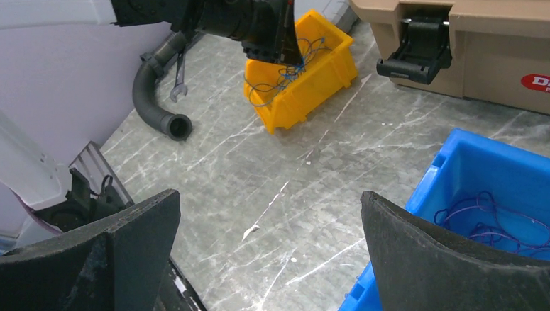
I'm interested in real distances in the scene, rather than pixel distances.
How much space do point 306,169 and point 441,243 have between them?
0.383 meters

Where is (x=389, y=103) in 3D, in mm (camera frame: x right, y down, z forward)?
(168, -77, 449)

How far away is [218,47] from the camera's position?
0.725 meters

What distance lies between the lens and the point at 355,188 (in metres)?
0.414

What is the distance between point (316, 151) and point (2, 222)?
782mm

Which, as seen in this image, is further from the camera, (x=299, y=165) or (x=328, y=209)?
(x=299, y=165)

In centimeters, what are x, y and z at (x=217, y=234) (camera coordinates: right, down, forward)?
(-9.0, 12.4, 48.5)

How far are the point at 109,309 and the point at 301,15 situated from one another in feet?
1.850

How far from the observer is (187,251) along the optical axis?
497 millimetres

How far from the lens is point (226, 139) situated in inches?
22.53

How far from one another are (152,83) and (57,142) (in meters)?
0.267

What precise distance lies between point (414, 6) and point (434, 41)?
0.039 metres

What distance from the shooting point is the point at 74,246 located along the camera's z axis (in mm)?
77

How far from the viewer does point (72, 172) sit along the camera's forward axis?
1.671 feet

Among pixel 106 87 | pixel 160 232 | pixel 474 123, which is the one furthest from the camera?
pixel 106 87

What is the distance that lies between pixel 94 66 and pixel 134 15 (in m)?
0.495

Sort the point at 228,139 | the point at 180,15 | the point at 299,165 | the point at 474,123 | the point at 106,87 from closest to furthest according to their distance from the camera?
1. the point at 180,15
2. the point at 474,123
3. the point at 299,165
4. the point at 228,139
5. the point at 106,87

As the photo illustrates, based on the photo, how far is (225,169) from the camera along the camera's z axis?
54.0 cm

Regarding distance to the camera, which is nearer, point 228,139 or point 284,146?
point 284,146

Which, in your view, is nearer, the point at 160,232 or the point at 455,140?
the point at 160,232

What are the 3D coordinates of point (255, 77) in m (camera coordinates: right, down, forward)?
(-0.033, -0.136, 0.538)

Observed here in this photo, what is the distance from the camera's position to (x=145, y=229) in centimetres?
11.1

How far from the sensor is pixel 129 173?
0.663 meters
